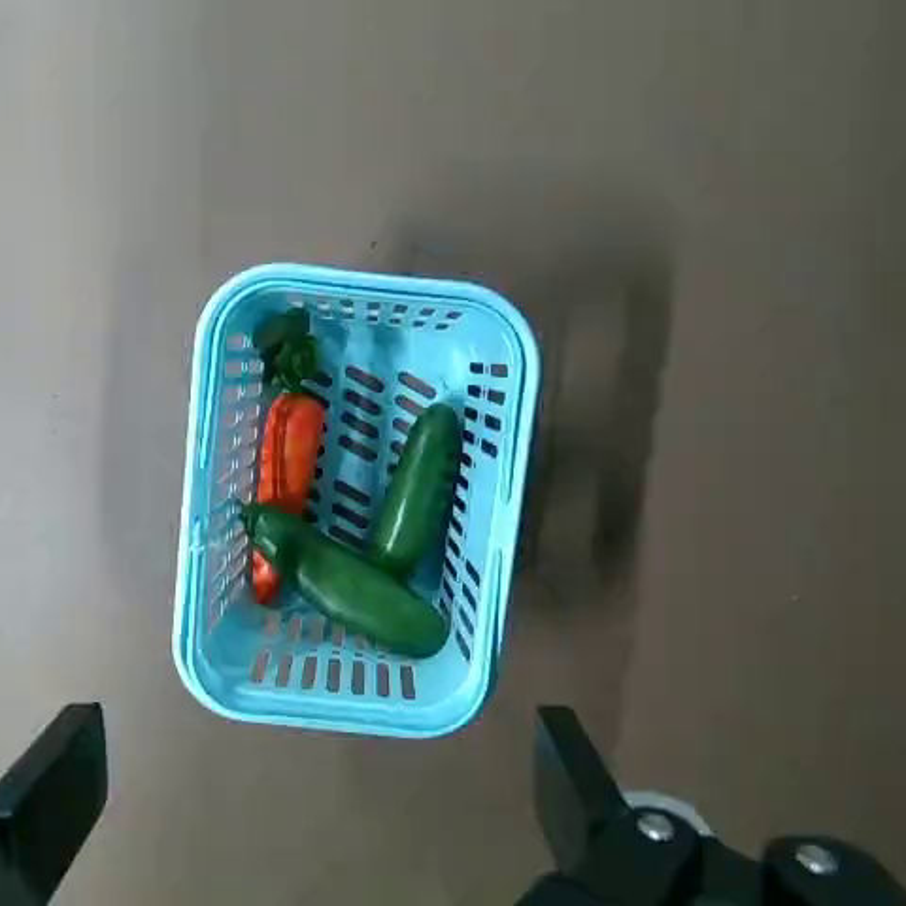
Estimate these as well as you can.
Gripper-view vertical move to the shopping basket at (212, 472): up
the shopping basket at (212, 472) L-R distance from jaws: left by 8.5 cm
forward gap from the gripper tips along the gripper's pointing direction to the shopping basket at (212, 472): 29.0 cm
